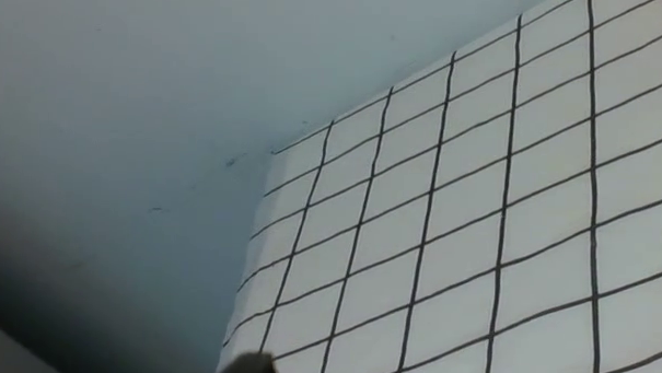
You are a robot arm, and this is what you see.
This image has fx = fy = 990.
### Which sits in front relative to the camera, pixel x=27, y=319 or pixel x=630, y=171?
pixel x=630, y=171

### Which sits in front relative to the camera, pixel x=8, y=258 or pixel x=630, y=167?
pixel x=630, y=167

### Which sits in front relative to the camera, pixel x=532, y=18 or pixel x=68, y=53?
pixel x=532, y=18

### distance from camera to pixel x=571, y=316?
about 0.371 m

### Measure how far pixel x=8, y=258 and pixel x=630, y=171 are from each other.
about 0.544 m

### Distance from pixel x=27, y=319 to pixel x=630, y=167?
about 0.587 m

### Let me check the distance from pixel x=532, y=18 to pixel x=571, y=316.
about 0.242 m

